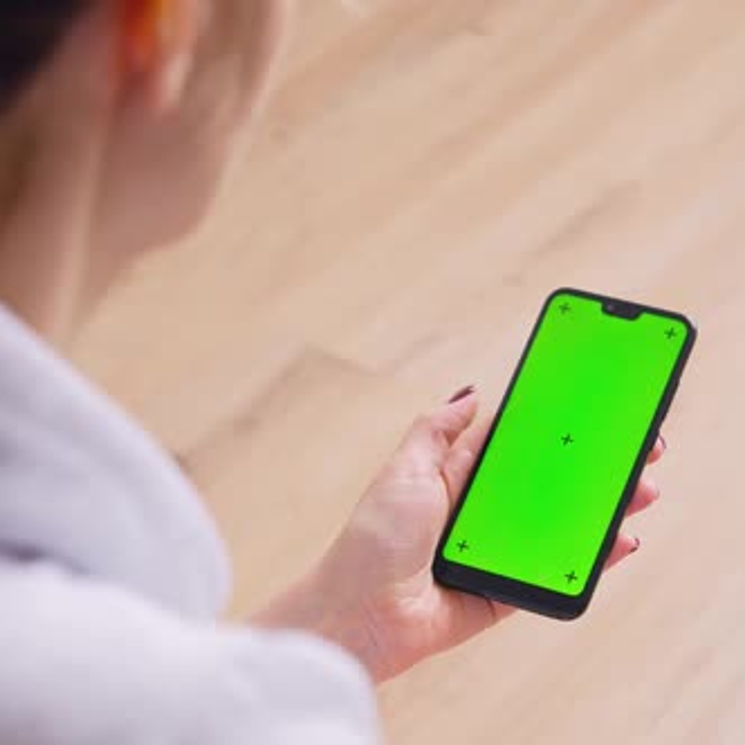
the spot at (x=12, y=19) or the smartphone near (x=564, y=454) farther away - the smartphone near (x=564, y=454)
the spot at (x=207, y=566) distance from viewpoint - 31.3 inches
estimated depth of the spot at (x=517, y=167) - 59.4 inches
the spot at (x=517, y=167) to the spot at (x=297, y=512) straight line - 11.3 inches
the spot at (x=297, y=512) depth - 52.4 inches
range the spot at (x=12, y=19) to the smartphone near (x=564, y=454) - 19.9 inches
